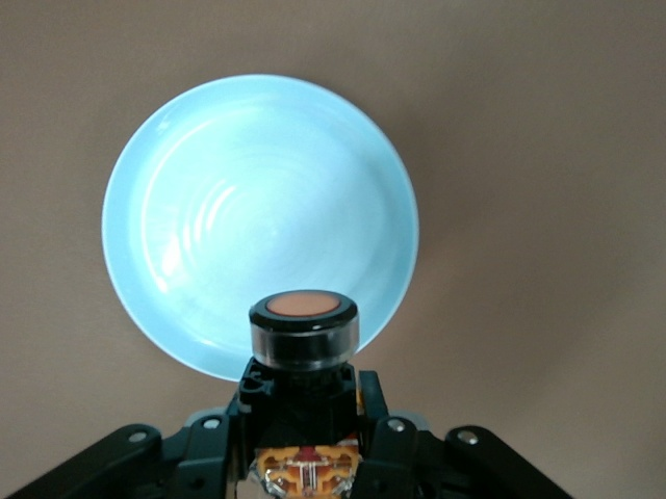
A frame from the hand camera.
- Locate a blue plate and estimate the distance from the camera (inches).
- (260, 198), 10 inches
